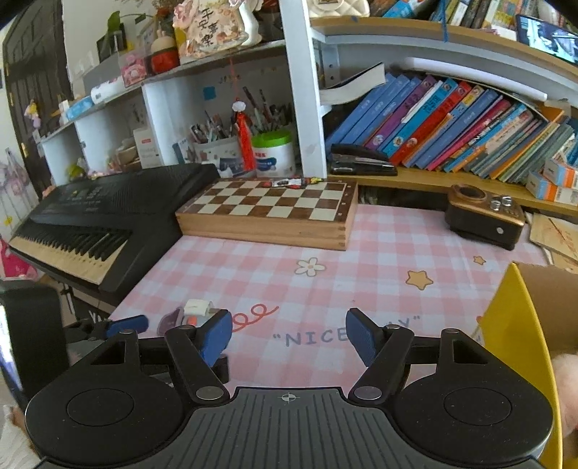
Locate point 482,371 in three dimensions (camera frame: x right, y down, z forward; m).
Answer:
(0.053, 0.034, 0.055)

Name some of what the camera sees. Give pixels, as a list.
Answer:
- truck [187, 319]
- yellow cardboard box [520, 324]
- pink plush [568, 382]

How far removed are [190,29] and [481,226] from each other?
23.61 inches

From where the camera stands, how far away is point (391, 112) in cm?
44.1

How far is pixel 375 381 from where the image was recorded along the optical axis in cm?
5.9

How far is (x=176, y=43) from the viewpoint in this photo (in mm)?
441

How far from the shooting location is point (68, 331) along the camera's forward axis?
0.555 ft

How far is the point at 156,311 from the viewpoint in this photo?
317mm

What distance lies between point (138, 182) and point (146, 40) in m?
0.53

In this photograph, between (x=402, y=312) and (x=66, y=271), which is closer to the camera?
(x=402, y=312)

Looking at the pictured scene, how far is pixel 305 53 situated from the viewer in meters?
0.35

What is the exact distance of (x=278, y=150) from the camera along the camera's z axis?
0.55 meters

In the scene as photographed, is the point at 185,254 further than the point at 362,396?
Yes

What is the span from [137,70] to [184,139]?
252 mm

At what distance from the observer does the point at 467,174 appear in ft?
1.50

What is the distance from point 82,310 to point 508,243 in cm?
141.8

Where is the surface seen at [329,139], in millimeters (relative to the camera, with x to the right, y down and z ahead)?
(79, -221, 509)
